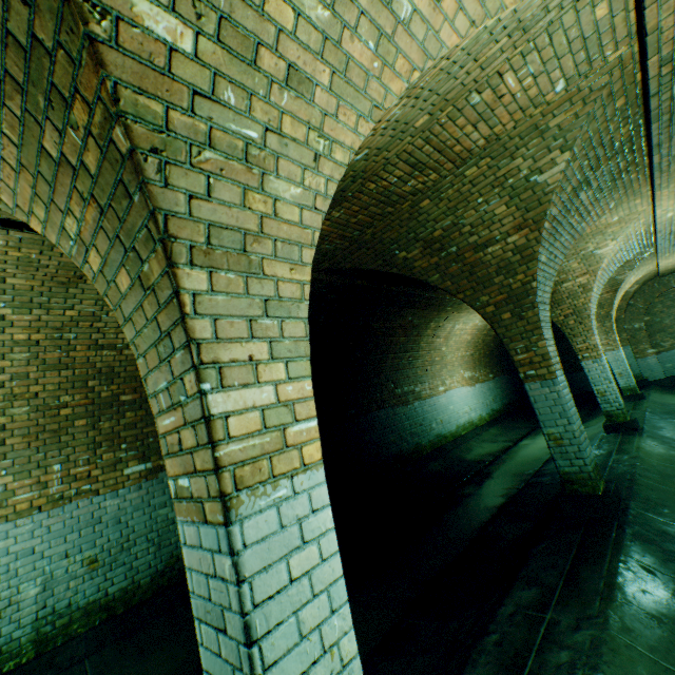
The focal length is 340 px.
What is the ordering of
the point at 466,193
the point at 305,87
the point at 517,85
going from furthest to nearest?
the point at 466,193
the point at 517,85
the point at 305,87

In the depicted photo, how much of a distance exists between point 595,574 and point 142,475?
5872 mm

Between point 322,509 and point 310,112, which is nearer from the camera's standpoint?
point 322,509

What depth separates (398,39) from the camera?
1.76 metres

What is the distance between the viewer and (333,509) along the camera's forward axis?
7.38 metres

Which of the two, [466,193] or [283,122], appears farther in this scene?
[466,193]

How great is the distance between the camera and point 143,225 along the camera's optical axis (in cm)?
124

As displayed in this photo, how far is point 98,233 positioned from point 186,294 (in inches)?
24.2

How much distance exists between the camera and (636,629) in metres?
2.64

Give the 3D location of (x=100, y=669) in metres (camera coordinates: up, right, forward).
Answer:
(-3.95, -2.82, 4.02)

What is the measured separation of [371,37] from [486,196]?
3.04 metres

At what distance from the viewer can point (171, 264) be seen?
1.21m

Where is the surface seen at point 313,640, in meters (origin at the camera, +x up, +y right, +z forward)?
(-1.11, -0.09, 1.23)

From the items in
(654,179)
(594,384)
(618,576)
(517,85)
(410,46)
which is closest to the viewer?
(410,46)

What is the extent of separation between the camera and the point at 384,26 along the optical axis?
1.68 meters

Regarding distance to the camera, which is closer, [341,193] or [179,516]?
[179,516]

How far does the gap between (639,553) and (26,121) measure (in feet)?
19.1

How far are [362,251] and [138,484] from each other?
4943 mm

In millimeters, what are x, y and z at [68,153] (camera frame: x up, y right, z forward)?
(718, -1052, 1317)

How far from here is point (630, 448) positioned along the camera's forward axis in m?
6.72

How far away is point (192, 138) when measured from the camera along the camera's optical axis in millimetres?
1252

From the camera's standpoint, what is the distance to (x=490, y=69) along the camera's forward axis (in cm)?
267

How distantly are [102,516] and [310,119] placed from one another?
5.74 metres
